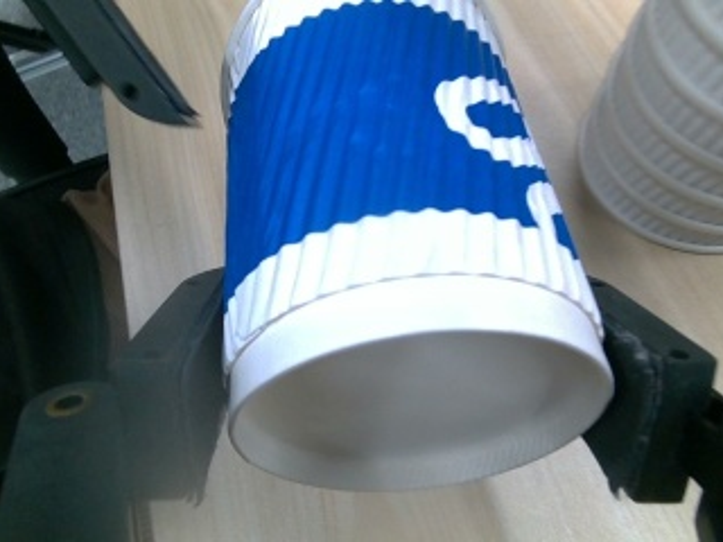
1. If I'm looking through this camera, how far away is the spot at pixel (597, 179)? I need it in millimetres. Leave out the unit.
175
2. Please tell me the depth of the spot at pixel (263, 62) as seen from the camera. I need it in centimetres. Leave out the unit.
8.1
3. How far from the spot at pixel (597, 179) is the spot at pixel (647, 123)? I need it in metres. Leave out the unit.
0.036
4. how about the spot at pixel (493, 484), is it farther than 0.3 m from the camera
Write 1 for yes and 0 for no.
0
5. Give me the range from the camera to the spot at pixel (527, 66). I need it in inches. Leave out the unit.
8.1
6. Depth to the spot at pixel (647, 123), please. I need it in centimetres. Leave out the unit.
14.1
